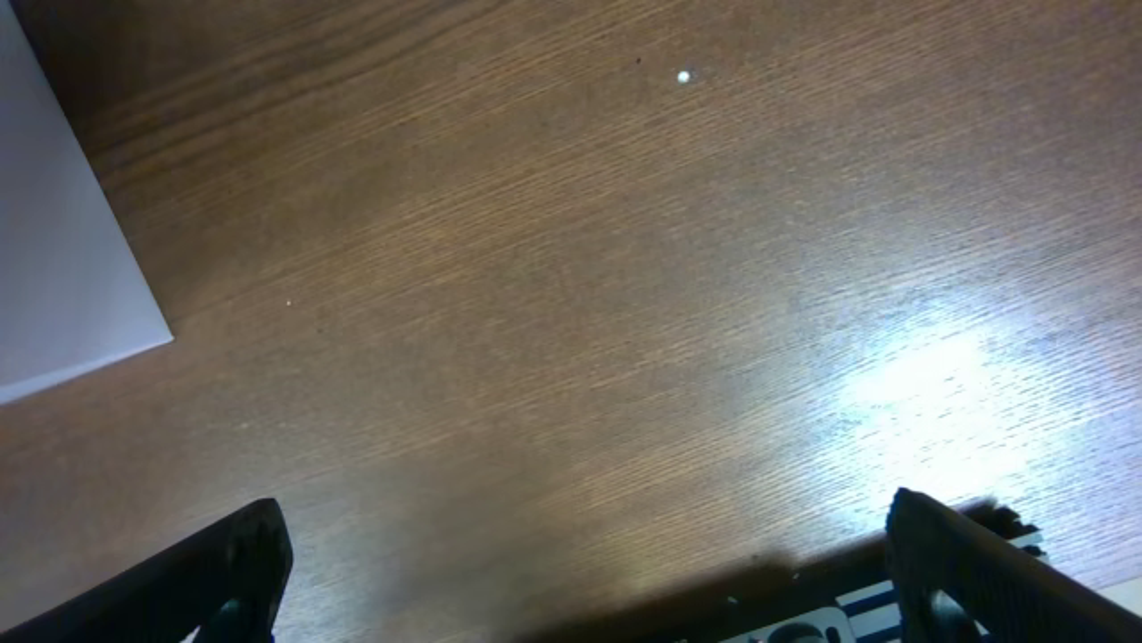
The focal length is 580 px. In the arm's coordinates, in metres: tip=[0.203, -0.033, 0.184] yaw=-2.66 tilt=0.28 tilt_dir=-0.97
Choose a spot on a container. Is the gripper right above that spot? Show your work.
Container: pixel (63, 234)
Where the gripper would land: (581, 330)
Offset right in the image ~ -0.226 m
Offset up in the image ~ 0.046 m
Image right, in the arm's axes = (cos(yaw), sin(yaw)) = (cos(-2.66), sin(-2.66)) = (-0.886, -0.463)
Image up, in the arm's axes = (-sin(yaw), cos(yaw)) = (0.463, -0.886)
Move = offset right * image right + offset up * image up = -0.226 * (-0.886, -0.463) + 0.046 * (0.463, -0.886) = (0.222, 0.064) m
New position = tip + move = (0.203, -0.033) + (0.222, 0.064) = (0.425, 0.031) m
Length of the move = sqrt(0.222**2 + 0.064**2) = 0.231 m
Lined up (within 0.02 m)? 0.231 >= 0.02, so no
